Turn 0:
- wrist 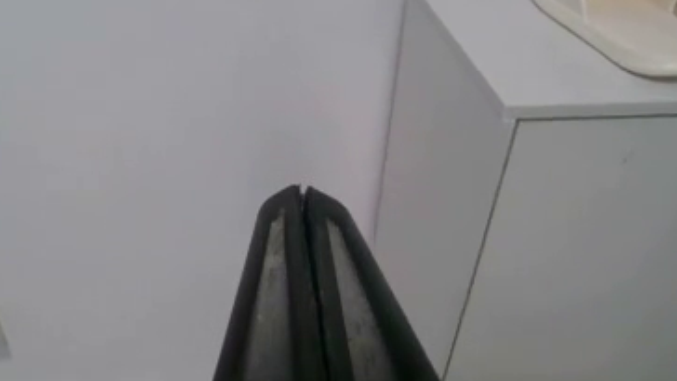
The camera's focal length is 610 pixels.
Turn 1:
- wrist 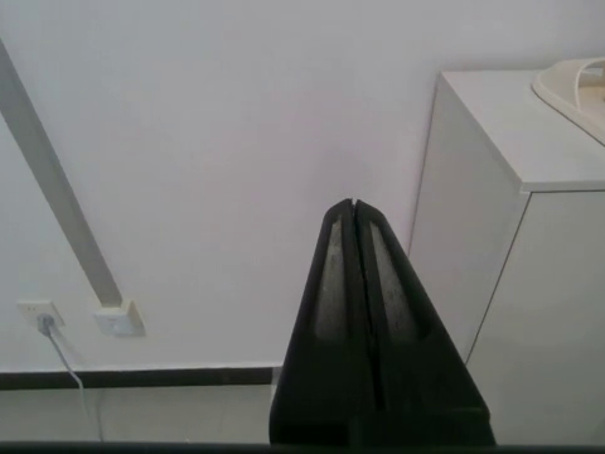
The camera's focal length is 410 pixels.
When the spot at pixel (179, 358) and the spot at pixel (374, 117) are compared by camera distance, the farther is the spot at pixel (179, 358).
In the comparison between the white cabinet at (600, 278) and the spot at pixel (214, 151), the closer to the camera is the white cabinet at (600, 278).
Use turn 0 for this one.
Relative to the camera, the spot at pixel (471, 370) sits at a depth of 54.0cm.
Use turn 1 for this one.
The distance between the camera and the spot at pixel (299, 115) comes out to 55.1cm.
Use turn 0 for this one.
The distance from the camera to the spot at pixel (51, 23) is 55.8cm.
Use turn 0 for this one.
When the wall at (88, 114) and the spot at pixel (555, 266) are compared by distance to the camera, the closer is the spot at pixel (555, 266).
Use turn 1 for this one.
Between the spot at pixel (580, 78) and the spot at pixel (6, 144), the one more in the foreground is the spot at pixel (580, 78).
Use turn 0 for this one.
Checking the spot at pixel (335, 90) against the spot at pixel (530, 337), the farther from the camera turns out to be the spot at pixel (335, 90).
